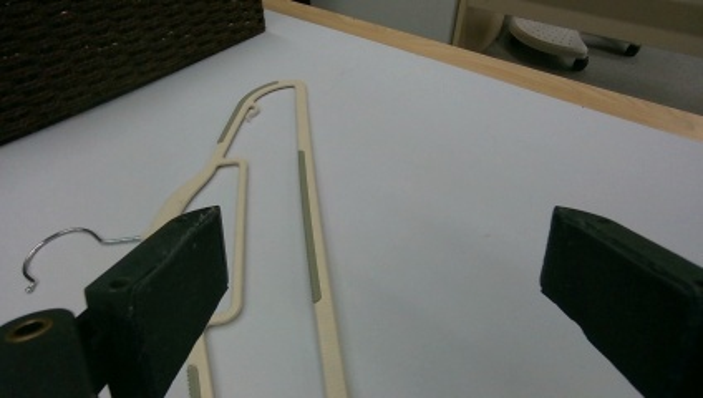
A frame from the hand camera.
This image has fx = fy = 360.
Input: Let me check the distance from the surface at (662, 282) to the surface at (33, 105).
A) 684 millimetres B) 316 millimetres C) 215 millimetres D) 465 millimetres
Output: D
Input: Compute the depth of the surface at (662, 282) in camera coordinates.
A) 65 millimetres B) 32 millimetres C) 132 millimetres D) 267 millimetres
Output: A
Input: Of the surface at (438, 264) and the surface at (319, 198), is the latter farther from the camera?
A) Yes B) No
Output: A
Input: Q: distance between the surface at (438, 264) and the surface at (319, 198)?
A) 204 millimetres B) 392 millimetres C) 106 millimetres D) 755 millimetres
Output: C
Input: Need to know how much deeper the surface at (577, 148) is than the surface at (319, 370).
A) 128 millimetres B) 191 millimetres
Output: A
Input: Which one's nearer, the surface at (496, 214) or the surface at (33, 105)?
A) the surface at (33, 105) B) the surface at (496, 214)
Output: B
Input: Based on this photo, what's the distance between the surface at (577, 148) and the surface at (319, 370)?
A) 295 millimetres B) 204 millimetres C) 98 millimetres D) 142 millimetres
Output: A
